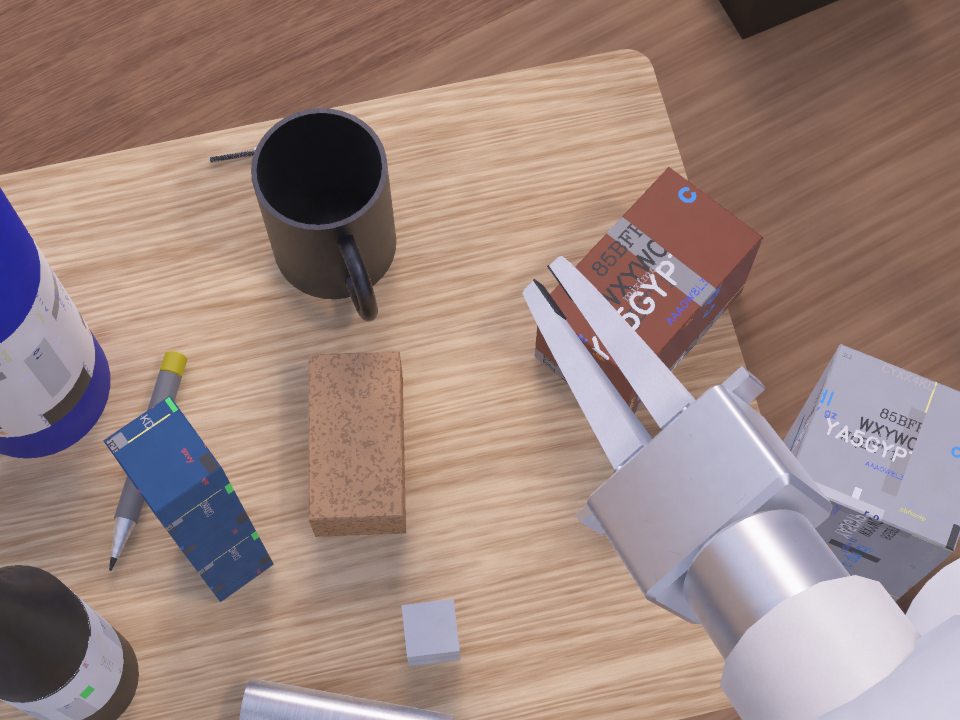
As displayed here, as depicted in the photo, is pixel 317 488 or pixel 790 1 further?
pixel 790 1

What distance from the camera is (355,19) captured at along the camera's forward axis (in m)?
1.812

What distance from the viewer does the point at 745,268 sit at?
2.901 ft

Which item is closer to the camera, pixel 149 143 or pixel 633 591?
pixel 633 591

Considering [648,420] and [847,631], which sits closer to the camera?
[847,631]

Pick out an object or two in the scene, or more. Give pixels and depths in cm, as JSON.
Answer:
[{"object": "block", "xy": [431, 632], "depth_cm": 83.5}, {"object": "mug", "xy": [327, 188], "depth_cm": 95.4}]

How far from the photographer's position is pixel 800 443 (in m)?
0.701

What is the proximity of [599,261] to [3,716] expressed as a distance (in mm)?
406

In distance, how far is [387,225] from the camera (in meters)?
0.895

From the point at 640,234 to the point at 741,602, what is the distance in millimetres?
359

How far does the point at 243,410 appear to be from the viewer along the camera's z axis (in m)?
0.909

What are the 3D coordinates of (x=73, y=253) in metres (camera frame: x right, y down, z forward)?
(-0.244, -0.064, 0.945)

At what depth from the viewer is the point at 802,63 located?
0.990 m

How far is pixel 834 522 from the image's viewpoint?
708 millimetres

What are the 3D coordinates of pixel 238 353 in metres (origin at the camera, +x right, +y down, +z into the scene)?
(-0.142, -0.004, 0.922)

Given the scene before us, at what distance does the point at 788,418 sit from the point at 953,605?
138mm

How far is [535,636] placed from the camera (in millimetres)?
863

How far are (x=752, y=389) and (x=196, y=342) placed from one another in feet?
1.385
